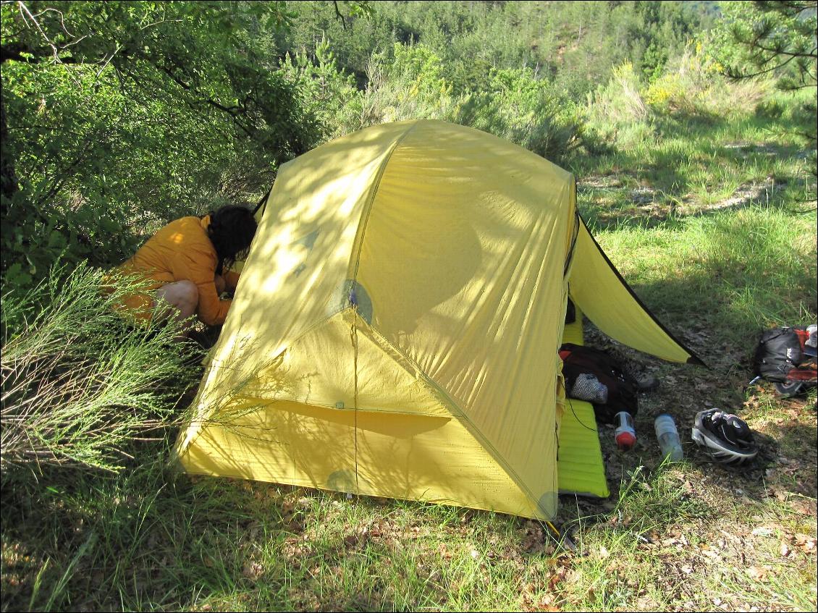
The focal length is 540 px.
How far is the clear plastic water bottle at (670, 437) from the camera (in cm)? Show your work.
Edge pixels: (660, 414), (675, 461)
Real size: about 28.2 cm
Size in pixels = sqrt((675 - 660)^2 + (461 - 414)^2) = 49 px
Depth = focal length * real size / size in pixels = 540 * 28.2 / 49 = 310.8 cm
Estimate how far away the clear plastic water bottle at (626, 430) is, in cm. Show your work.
Edge pixels: (621, 411), (627, 449)
Real size: about 22.0 cm
Size in pixels = sqrt((627 - 621)^2 + (449 - 411)^2) = 38 px
Depth = focal length * real size / size in pixels = 540 * 22.0 / 38 = 312.6 cm
